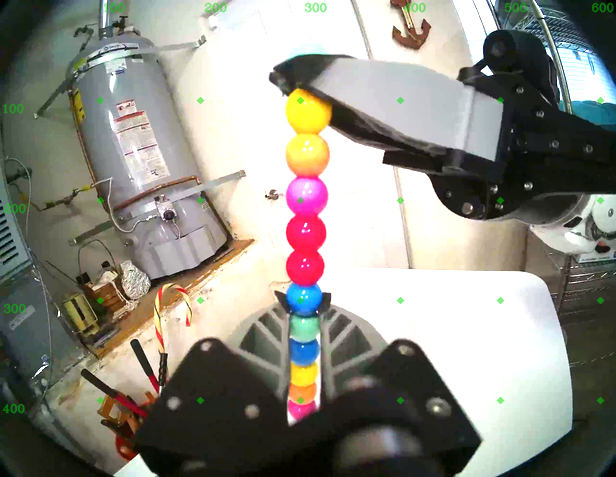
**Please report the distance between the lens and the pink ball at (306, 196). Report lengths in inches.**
3.9

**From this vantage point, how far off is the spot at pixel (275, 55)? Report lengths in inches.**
44.2

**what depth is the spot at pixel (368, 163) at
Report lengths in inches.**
46.0

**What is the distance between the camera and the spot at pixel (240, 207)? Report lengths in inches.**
63.9

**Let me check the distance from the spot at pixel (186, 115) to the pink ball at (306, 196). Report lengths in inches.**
70.1

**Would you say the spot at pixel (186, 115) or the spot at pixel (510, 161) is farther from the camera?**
spot at pixel (186, 115)

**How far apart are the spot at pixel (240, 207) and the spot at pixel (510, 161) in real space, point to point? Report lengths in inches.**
64.4

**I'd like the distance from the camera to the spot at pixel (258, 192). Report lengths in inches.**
59.4

